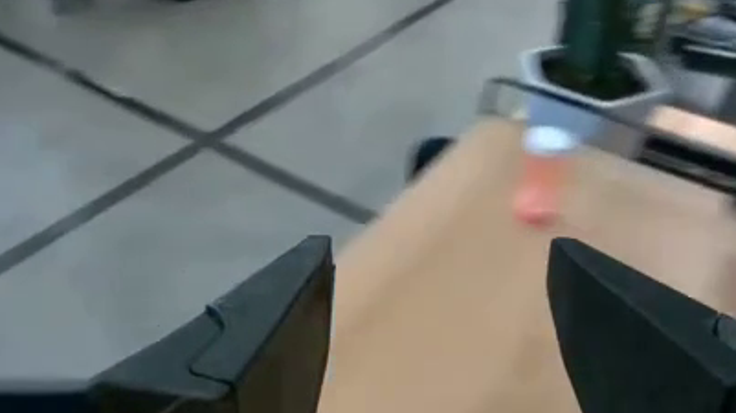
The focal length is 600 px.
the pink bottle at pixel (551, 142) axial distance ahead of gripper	25.7 cm
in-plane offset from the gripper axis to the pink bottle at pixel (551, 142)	right by 8.4 cm; down by 5.9 cm
